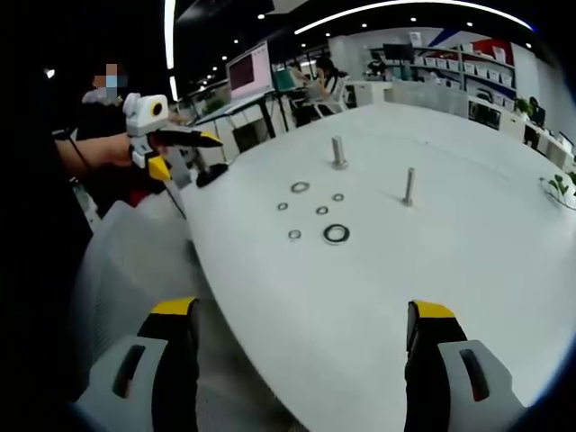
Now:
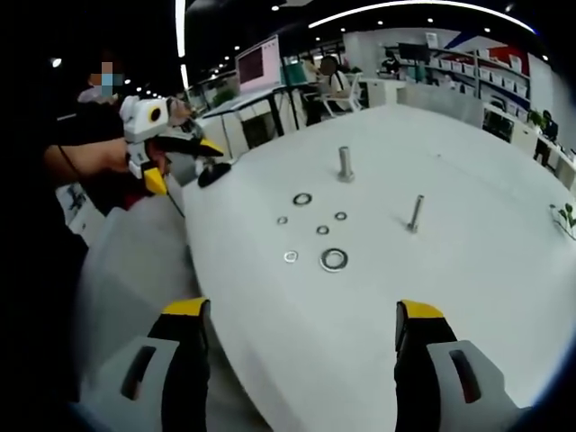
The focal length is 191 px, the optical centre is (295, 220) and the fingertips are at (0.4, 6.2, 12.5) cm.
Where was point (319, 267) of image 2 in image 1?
[322, 241]
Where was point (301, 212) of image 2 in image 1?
[300, 198]
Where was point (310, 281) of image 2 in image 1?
[313, 257]
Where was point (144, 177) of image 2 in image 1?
[148, 166]
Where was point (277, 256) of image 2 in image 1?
[280, 236]
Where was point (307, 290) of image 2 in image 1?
[312, 263]
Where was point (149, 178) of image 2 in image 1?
[153, 166]
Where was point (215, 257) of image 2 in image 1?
[218, 245]
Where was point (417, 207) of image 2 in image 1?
[409, 181]
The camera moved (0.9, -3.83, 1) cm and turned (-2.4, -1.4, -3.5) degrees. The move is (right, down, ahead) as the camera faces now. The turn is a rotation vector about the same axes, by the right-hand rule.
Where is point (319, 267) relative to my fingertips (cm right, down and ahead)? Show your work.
Match in image 1: (322, 241)
Lens distortion: small
Corrected for the turn = (322, 241) rotated by (2.4, 1.4, 3.5) degrees = (326, 235)
Disparity in y = 235 - 267 = -32 px
Pixels from centre = 235 - 220 = 15 px
Depth = (focal length · move down - pixels from centre · move ahead) / disparity = (191 · (-3.83) - 15 · 1) / (-32) = (-731.53 - 15) / (-32) = -746.53 / (-32) = 23.3 cm
Right of the camera = (x - centre x) · depth / focal length = (319 - 295) · 23.3 / 191 = 2.9 cm
Down from the camera = (y - centre y) · depth / focal length = (267 - 220) · 23.3 / 191 = 5.7 cm
From the fingertips = (right, down, depth) - fingertips = (2.9, 5.7, 23.3) - (0.4, 6.2, 12.5) = (2.5, -0.5, 10.8) cm
Would closing now pinch that exact spot? no
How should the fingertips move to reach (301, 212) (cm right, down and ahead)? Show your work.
Match in image 1: (300, 198)
Lens distortion: small
Corrected for the turn = (300, 198) rotated by (2.4, 1.4, 3.5) degrees = (306, 190)
Disparity in y = 190 - 212 = -22 px
Pixels from centre = 190 - 220 = -30 px
Depth = (focal length · move down - pixels from centre · move ahead) / disparity = (191 · (-3.83) - (-30) · 1) / (-22) = (-731.53 - (-30)) / (-22) = -701.53 / (-22) = 31.9 cm
Right of the camera = (x - centre x) · depth / focal length = (301 - 295) · 31.9 / 191 = 1.0 cm
Down from the camera = (y - centre y) · depth / focal length = (212 - 220) · 31.9 / 191 = -1.3 cm
From the fingertips = (right, down, depth) - fingertips = (1.0, -1.3, 31.9) - (0.4, 6.2, 12.5) = (0.6, -7.5, 19.4) cm
Would closing now pinch that exact spot? no
